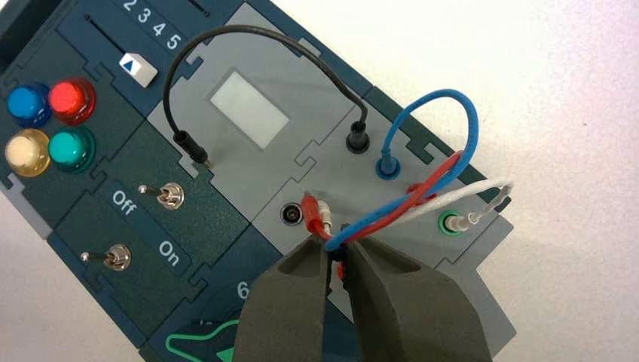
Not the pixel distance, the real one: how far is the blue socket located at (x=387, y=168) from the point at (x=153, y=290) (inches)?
6.4

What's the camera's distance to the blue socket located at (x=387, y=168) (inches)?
6.8

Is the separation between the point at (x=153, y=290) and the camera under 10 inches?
yes

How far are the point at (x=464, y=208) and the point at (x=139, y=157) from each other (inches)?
7.9

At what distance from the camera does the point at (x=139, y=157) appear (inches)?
8.1

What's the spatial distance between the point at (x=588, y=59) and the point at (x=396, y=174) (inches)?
7.7

